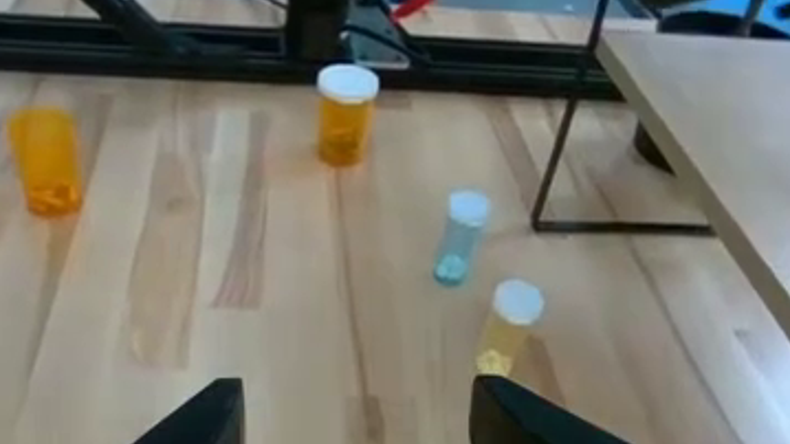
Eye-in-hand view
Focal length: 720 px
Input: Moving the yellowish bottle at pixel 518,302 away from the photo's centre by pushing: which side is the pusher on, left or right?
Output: left
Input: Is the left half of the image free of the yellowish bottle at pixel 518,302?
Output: yes
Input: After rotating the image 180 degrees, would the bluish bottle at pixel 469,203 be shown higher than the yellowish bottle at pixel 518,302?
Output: no
